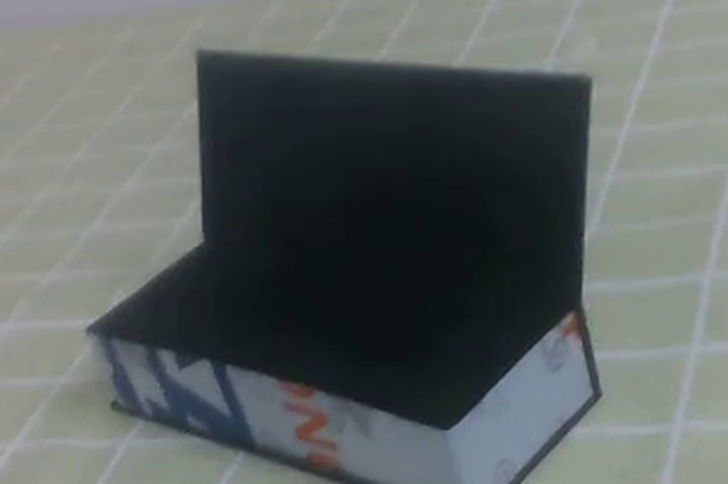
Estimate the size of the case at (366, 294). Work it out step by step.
Physical span: about 13.4 cm
Edge pixels: (309, 470), (440, 68)
Span in pixels = sqrt((440 - 309)^2 + (470 - 68)^2) = 423 px
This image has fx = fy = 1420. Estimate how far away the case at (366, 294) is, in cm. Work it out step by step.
Distance = focal length * physical span / span in pixels = 1420 * 13.4 / 423 = 45.0 cm
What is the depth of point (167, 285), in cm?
50.9
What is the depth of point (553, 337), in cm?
43.5
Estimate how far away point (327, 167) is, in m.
0.47
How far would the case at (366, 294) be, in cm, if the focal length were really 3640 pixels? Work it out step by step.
Distance = focal length * physical span / span in pixels = 3640 * 13.4 / 423 = 115.3 cm
